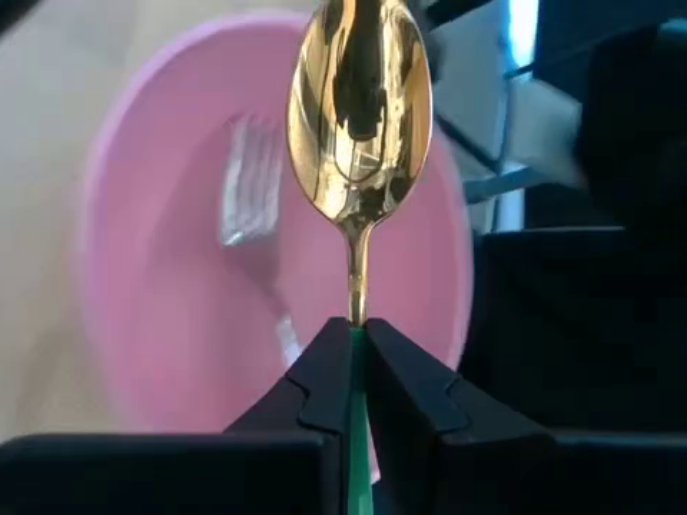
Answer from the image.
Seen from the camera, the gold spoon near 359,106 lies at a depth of 4.3 in.
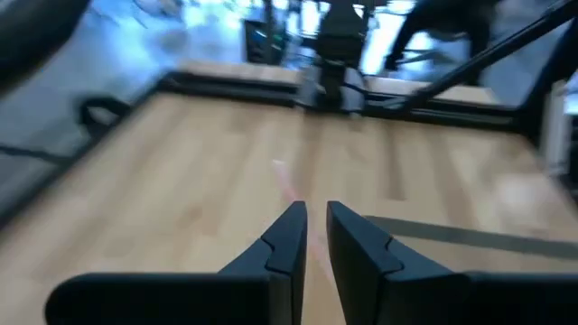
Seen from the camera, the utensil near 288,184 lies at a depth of 17.1 in.
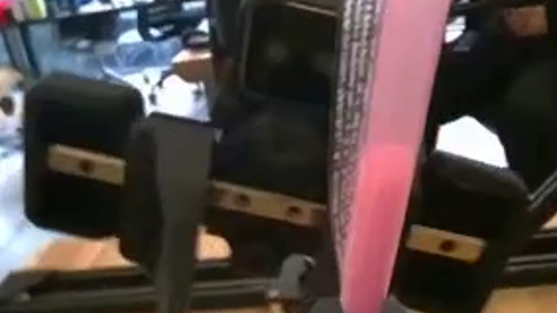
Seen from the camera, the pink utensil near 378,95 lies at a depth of 3.3 in.
